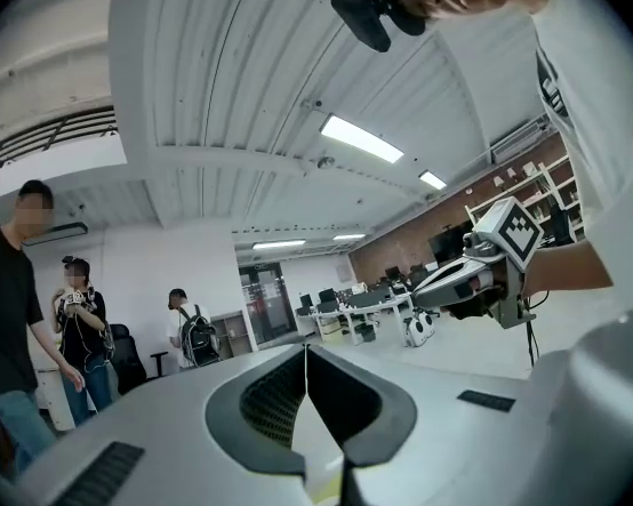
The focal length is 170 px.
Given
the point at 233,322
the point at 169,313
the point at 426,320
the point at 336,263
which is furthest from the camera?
the point at 336,263

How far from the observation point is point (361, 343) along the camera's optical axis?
10.536 feet

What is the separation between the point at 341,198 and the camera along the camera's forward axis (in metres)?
3.33

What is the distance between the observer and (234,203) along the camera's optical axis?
2460 mm

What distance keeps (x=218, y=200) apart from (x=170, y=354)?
215.7 cm

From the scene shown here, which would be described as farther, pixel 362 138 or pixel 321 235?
pixel 321 235

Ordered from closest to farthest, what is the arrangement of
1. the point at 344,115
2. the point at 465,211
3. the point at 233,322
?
1. the point at 344,115
2. the point at 233,322
3. the point at 465,211

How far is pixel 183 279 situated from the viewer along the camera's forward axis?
75.18 inches

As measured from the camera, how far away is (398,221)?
5.14 m

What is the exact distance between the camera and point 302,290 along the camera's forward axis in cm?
481.0

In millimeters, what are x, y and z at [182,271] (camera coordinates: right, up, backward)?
(-1801, -233, -1938)

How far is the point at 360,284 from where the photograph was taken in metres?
4.22

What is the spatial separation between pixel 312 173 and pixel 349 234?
299.6 centimetres

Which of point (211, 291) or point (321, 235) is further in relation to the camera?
point (321, 235)

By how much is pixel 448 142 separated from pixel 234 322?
4438mm

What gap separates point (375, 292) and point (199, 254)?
283.5cm

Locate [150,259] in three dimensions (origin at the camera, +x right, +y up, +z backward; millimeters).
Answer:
(-2204, -69, -1727)

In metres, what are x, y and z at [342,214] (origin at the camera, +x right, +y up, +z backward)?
(0.613, 0.928, -4.047)

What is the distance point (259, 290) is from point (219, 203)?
3154 mm

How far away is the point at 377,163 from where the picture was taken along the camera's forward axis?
2.59 meters

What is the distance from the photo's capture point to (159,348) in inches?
55.43

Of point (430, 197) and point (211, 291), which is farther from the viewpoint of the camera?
point (430, 197)

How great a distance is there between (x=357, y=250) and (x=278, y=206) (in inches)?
162.54
